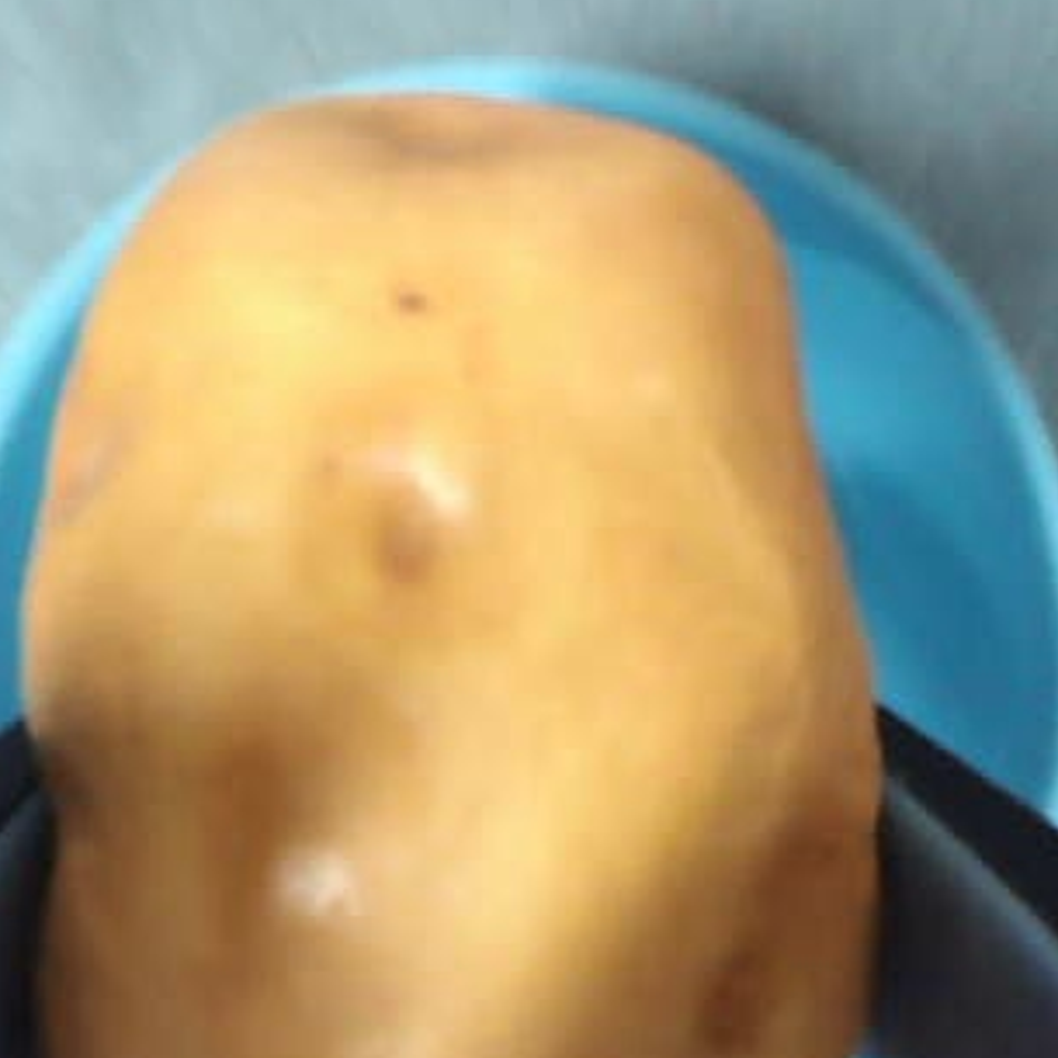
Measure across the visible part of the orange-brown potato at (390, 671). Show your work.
Real size ≈ 5.4 cm
Opposite edges: (29, 675), (865, 667)
Apparent size = √((865 − 29)² + (675 − 667)²) = 836 px
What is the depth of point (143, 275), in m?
0.10
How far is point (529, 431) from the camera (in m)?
0.09
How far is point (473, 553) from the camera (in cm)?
8.9
